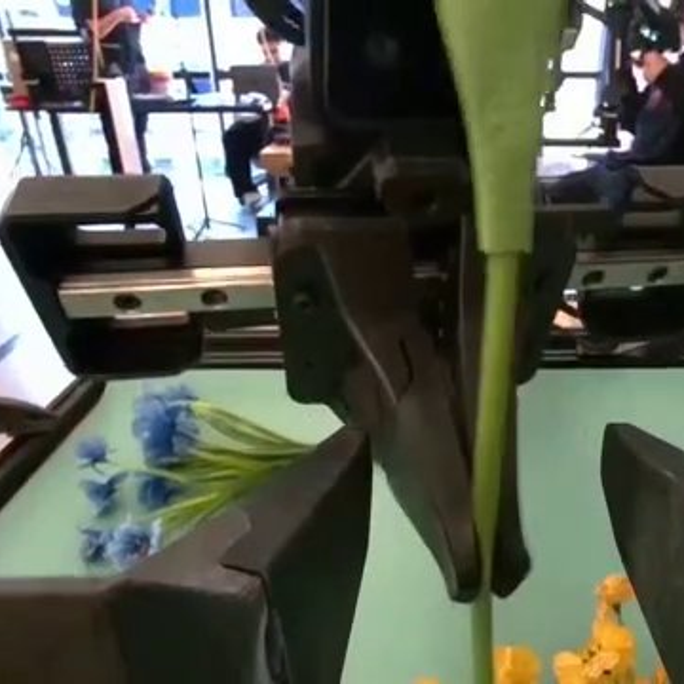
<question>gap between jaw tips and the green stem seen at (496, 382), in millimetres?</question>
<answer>13 millimetres</answer>
